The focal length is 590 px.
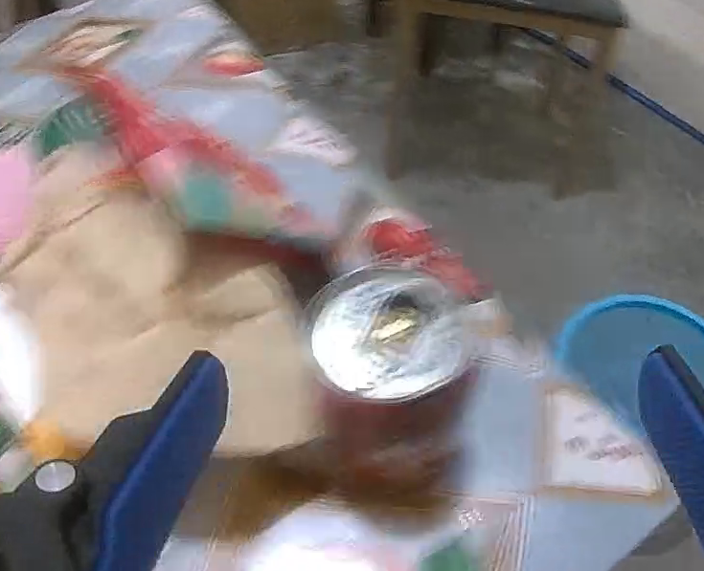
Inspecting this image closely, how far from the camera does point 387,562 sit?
0.772 ft

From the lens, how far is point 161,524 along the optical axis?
9.0cm

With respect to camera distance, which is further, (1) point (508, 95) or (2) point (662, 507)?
(1) point (508, 95)

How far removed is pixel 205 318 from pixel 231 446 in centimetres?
5.6

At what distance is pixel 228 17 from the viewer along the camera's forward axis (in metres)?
1.444

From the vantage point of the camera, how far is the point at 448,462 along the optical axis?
26.5cm

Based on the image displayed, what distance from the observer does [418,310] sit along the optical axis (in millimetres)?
214

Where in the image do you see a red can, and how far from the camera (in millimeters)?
(399,389), 194 millimeters

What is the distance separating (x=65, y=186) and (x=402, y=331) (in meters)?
0.187

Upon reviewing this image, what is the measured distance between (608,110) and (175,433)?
153.8cm

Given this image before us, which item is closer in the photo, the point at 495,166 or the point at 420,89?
the point at 495,166

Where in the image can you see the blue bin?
[649, 338]

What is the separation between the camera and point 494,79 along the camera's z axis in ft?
4.782

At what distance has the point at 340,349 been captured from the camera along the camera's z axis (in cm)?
20.4

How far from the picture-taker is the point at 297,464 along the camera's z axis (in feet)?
0.879

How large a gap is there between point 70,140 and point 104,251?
0.112 meters

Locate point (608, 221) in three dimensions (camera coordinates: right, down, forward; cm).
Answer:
(51.2, -12.1, 109.5)

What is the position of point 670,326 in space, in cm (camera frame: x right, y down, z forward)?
(41.0, 6.4, 68.6)

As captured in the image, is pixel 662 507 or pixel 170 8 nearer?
pixel 662 507
